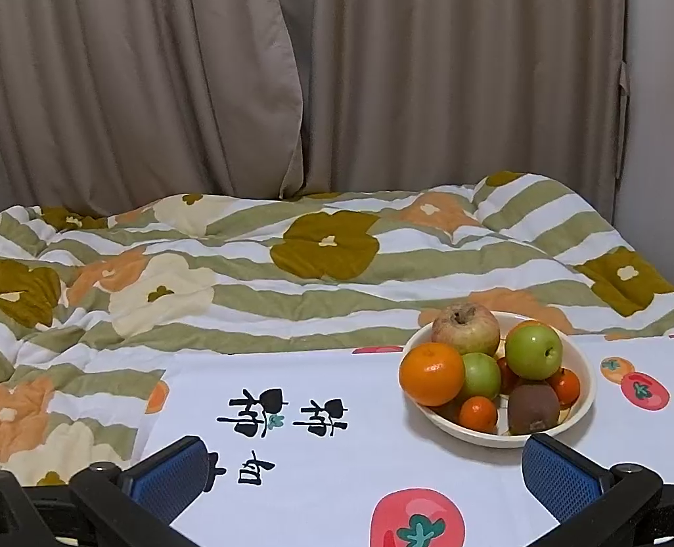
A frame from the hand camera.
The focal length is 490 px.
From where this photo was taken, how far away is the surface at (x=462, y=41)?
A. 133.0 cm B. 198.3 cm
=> A. 133.0 cm
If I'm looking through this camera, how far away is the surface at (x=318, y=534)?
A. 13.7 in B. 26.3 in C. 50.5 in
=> A. 13.7 in
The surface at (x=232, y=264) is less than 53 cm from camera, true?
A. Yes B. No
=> B. No
